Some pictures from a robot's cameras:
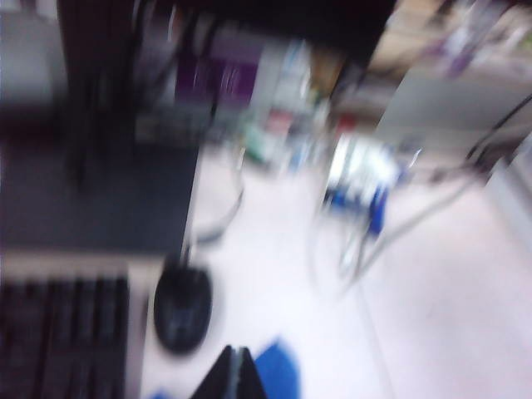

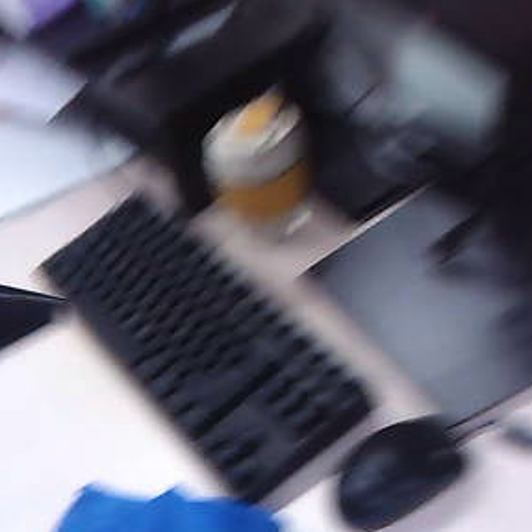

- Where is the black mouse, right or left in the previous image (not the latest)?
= left
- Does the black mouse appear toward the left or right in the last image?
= right
